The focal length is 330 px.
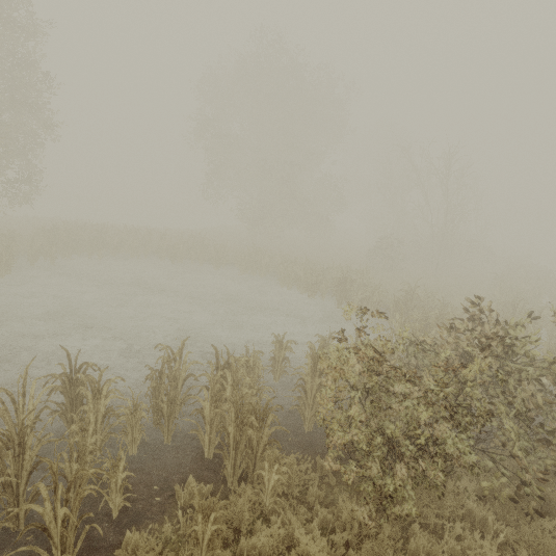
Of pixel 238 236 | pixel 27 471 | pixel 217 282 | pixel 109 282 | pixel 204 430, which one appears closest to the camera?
pixel 27 471

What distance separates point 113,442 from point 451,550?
242 inches

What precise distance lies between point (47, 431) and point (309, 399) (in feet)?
17.8

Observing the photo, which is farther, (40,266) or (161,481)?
(40,266)

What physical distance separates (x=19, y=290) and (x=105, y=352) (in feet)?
23.6

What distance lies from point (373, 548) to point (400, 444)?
149 centimetres

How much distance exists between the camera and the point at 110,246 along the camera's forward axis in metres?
21.7

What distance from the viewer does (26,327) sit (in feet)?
35.4

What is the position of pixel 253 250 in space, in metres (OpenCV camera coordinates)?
(-1.62, -1.76, 21.10)

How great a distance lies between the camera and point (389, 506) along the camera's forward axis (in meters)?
5.03

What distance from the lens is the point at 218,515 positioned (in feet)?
15.6

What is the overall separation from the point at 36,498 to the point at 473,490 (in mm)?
7315

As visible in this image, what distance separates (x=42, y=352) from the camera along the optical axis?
31.1 ft

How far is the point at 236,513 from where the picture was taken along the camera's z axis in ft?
16.8

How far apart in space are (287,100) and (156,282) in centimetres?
2212

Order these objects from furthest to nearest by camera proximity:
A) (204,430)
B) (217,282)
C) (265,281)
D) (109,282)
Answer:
(265,281)
(217,282)
(109,282)
(204,430)

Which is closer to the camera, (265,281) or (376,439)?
(376,439)

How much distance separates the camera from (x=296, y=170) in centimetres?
3150

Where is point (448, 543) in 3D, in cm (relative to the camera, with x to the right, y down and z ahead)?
(265, 413, 542)

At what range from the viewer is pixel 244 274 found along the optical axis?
21514 millimetres

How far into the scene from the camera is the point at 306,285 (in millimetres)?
18276

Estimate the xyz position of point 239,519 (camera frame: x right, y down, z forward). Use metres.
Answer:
(-0.60, 3.68, 5.21)

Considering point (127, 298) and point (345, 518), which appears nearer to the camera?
point (345, 518)
